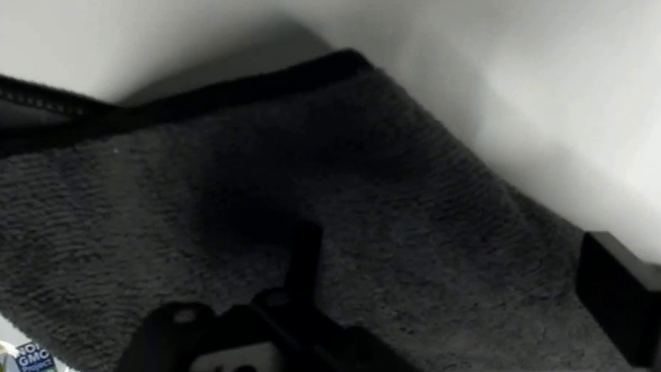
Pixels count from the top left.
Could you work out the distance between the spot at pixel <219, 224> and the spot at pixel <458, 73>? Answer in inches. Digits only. 3.8
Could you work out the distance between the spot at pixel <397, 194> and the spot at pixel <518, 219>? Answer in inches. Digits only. 1.8
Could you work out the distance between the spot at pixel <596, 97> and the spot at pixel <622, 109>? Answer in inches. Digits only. 0.6
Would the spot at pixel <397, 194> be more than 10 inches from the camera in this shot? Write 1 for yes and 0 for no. 0
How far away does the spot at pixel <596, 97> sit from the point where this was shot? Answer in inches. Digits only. 8.0
